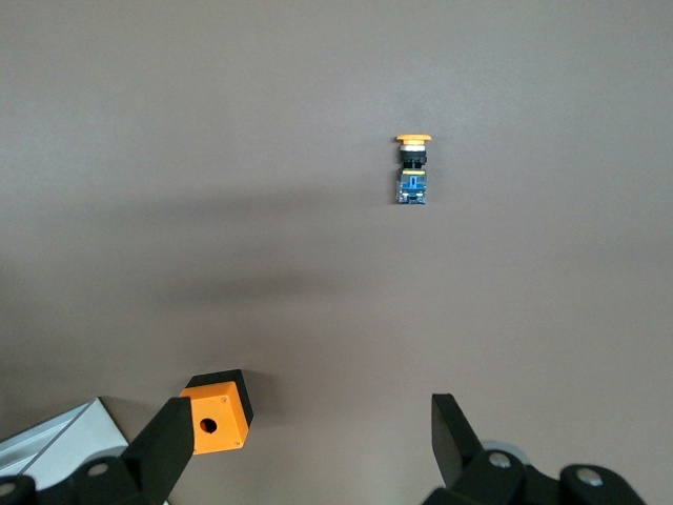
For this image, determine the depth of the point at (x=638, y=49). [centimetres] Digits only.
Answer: 44.6
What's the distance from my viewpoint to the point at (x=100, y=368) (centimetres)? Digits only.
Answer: 56.0
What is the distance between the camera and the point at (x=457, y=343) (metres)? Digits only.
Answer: 0.538
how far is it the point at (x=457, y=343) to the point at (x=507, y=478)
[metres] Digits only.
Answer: 0.461
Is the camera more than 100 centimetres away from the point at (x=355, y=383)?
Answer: Nope
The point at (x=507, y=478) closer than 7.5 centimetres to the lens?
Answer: Nope
